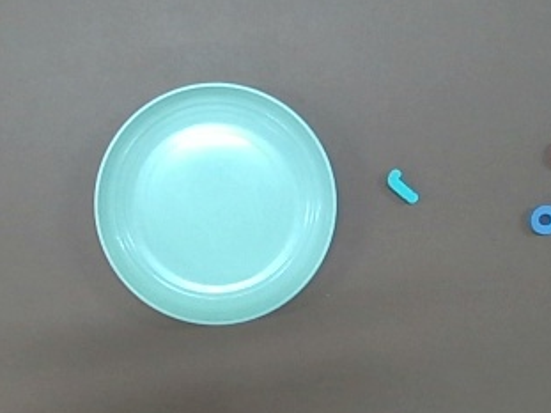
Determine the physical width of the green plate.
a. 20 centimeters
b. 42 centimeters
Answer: a
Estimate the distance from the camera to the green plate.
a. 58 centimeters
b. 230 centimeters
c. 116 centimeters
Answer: a
